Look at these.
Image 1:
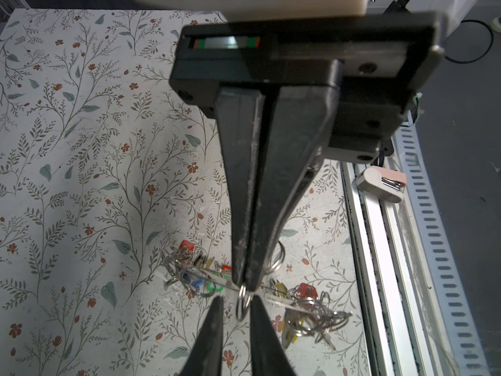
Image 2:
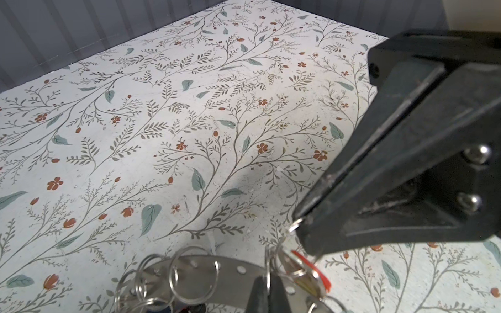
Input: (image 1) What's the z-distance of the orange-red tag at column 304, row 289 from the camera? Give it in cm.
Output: 30 centimetres
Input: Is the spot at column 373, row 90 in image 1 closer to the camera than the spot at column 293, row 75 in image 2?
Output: Yes
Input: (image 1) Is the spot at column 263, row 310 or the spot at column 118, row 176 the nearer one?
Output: The spot at column 263, row 310
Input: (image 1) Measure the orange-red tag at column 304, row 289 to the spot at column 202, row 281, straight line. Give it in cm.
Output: 14 centimetres
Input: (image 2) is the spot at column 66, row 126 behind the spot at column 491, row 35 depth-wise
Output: Yes
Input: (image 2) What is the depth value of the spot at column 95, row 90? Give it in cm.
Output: 40 centimetres
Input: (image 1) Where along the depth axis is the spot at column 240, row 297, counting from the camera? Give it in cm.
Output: 9 centimetres
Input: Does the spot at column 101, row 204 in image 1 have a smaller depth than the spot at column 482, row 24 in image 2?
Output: No
